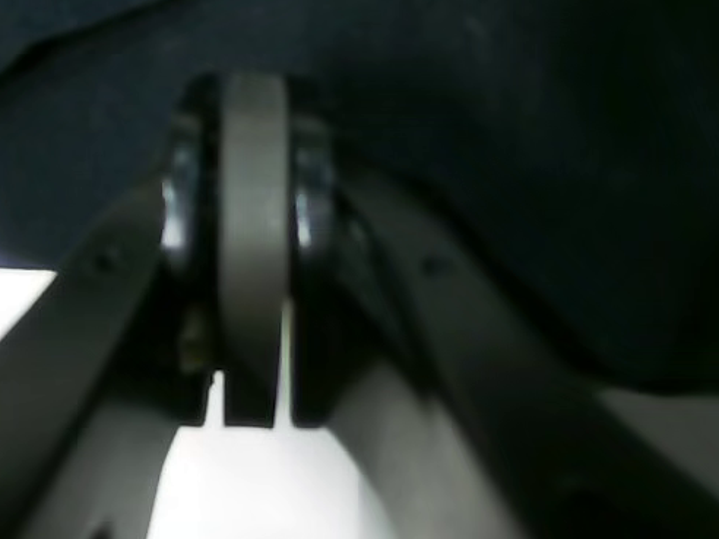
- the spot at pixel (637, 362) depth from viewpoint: 14.0 centimeters
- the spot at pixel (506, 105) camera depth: 14.6 centimeters
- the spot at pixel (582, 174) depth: 14.3 centimeters
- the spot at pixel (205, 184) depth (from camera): 9.5 centimeters
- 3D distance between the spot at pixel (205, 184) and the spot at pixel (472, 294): 3.5 centimeters
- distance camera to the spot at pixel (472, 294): 8.2 centimeters
